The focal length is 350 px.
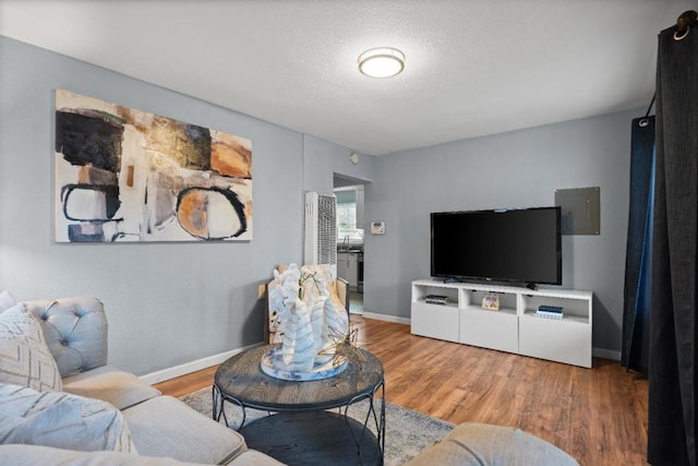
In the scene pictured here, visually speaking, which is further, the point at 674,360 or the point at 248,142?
the point at 248,142

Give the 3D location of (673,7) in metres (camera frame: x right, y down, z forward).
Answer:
(1.76, -1.22, 1.90)

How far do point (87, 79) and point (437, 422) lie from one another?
10.9 feet

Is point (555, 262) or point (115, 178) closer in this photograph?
point (115, 178)

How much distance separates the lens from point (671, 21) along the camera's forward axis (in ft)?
6.59

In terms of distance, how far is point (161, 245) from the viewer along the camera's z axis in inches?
113

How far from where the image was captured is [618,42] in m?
2.22

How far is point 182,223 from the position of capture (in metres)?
2.98

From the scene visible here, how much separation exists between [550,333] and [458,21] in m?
2.92

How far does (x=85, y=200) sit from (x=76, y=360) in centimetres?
118

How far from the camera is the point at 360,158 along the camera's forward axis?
16.6ft

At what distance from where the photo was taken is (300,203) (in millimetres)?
4074

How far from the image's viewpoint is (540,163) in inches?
152

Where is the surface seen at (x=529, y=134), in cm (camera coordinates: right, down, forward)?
(203, -110, 394)

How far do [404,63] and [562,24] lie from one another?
952 mm

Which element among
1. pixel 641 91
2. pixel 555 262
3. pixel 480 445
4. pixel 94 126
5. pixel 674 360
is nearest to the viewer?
pixel 480 445

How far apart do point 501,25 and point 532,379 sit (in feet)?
8.85

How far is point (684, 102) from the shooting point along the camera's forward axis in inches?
58.6

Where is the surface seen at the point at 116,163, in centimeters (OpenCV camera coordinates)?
(-171, -51, 257)

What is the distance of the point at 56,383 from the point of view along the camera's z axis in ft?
4.40

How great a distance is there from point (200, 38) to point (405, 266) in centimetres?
365

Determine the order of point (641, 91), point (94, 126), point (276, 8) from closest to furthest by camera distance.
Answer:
point (276, 8) → point (94, 126) → point (641, 91)
